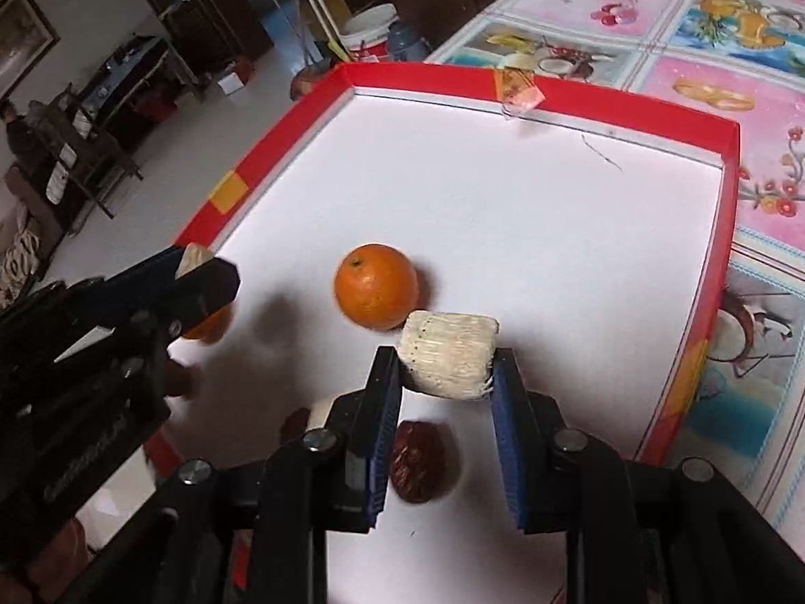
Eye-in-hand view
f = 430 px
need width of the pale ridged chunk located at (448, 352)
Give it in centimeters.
2.7 cm.

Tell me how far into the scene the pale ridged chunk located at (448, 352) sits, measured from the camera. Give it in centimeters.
11.2 cm.

